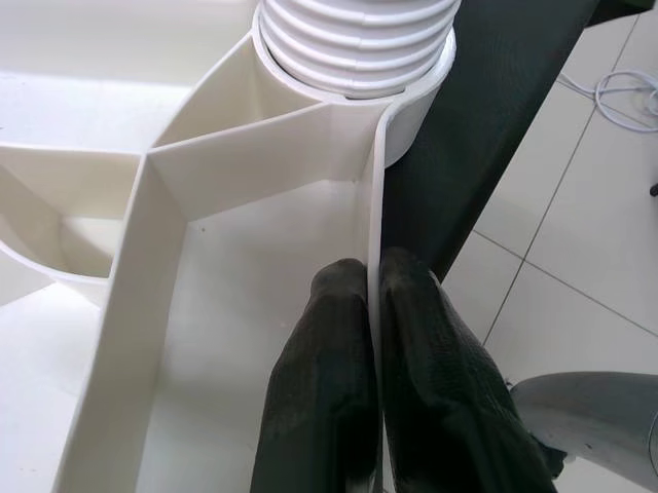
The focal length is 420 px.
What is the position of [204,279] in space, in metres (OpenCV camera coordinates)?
(-0.045, 0.012, 0.146)

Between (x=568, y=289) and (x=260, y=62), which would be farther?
(x=568, y=289)

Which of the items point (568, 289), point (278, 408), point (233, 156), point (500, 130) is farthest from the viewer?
point (568, 289)

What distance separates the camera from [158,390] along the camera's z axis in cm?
13.2

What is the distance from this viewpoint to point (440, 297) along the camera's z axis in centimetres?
7.3

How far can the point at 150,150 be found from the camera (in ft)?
0.413

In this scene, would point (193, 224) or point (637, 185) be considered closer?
point (193, 224)

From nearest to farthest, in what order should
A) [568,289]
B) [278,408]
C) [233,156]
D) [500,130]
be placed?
[278,408]
[233,156]
[500,130]
[568,289]

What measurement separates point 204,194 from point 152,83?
3.52 inches

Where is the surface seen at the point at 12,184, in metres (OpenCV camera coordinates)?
(-0.113, -0.022, 0.146)

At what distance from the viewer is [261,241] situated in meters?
0.151

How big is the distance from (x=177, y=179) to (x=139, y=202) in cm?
1.6

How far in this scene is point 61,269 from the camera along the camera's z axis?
0.157 m

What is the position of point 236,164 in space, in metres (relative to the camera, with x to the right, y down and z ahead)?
(-0.031, -0.027, 0.137)

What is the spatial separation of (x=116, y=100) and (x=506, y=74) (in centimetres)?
18.1

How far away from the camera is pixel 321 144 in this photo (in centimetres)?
13.6

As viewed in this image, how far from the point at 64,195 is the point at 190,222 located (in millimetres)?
47

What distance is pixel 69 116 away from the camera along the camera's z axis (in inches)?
7.68

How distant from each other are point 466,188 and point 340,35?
0.077 metres

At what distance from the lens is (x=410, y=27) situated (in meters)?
0.108

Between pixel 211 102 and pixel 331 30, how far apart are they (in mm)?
61

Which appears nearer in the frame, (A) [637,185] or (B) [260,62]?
(B) [260,62]

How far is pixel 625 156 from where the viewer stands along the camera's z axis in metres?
1.000
